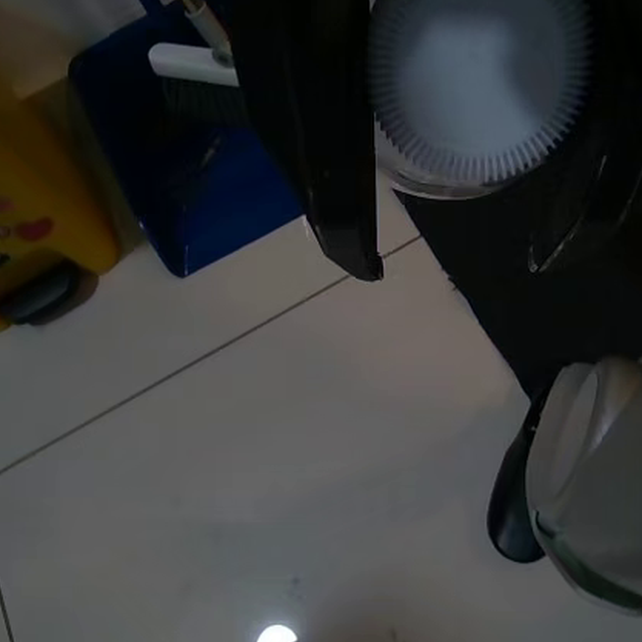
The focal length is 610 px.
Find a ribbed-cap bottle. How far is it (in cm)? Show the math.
Position in the image: (478, 74)
Edges: (368, 79), (587, 79)
Apparent size = 587 - 368 = 219 px
Physical size ≈ 2.8 cm
Depth = focal length × physical size / apparent size = 610 × 2.8 / 219 = 7.8 cm
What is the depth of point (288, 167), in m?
0.079
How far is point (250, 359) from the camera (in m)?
0.683
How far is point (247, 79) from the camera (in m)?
0.070
